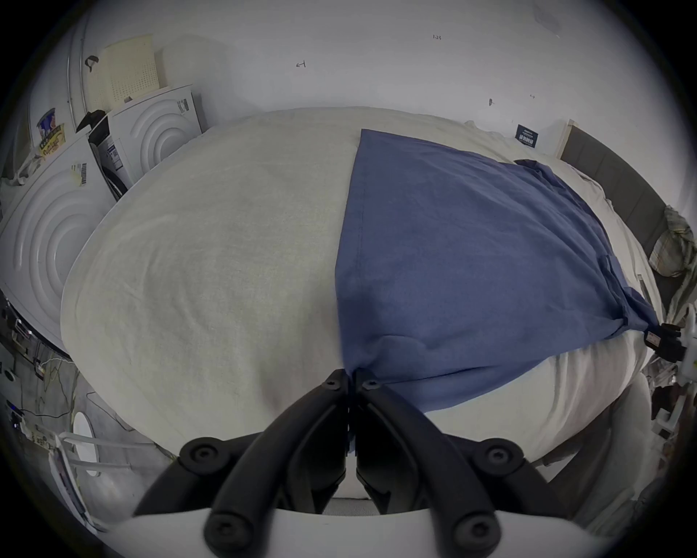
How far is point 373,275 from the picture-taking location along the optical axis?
7.28 inches

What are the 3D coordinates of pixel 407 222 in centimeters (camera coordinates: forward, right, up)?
(21.3, 6.3, 6.2)

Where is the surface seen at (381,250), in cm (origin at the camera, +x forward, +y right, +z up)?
(19.3, 3.1, 2.7)

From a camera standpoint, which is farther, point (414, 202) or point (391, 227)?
point (414, 202)

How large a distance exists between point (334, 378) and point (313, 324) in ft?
0.189

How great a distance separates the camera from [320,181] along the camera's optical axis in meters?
0.263

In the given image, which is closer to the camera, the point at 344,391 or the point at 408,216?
the point at 344,391

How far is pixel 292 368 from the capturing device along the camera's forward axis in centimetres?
13.3

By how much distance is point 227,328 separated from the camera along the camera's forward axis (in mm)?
148

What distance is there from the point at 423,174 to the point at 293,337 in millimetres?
289

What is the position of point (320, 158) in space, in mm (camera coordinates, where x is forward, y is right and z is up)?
(311, -48, 205)

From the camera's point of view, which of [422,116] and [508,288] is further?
[422,116]

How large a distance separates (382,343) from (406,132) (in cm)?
52.7

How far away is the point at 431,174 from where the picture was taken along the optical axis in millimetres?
281

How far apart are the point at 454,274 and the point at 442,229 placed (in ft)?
0.202

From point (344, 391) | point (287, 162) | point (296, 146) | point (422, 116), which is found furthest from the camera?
point (422, 116)

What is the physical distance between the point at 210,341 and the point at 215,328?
0.48 inches

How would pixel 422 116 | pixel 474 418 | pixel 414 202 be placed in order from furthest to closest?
pixel 422 116
pixel 414 202
pixel 474 418

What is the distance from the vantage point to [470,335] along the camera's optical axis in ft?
0.502

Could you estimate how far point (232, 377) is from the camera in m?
0.126

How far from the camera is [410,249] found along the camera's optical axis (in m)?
0.204

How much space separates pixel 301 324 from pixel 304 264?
0.187 ft

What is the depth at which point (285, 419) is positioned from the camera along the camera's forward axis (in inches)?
2.61
